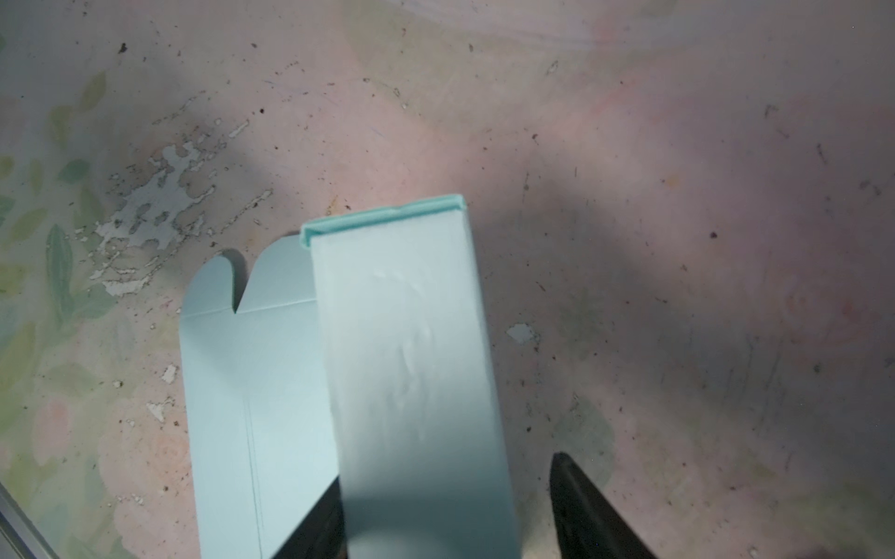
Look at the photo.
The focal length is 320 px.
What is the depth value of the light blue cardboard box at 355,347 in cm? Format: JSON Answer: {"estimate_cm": 7.4}
